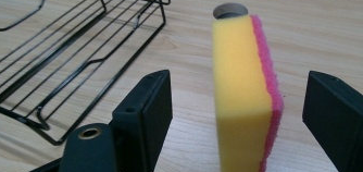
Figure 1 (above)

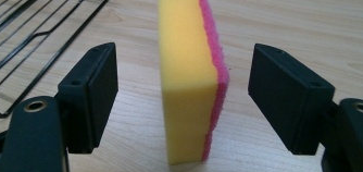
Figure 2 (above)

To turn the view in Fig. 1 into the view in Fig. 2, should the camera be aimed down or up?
down
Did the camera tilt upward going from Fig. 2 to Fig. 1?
yes
